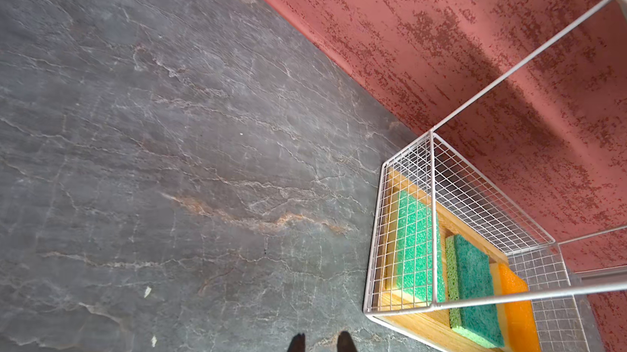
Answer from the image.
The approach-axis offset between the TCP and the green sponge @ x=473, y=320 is 13.5 centimetres.
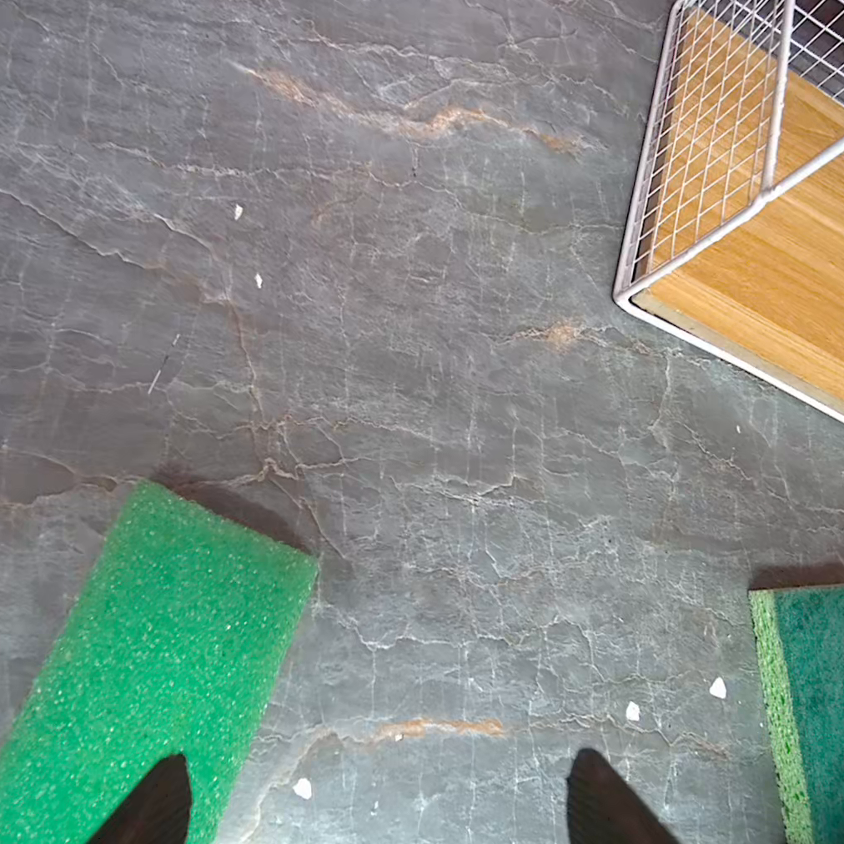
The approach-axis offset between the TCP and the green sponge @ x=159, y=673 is 7.0 centimetres.
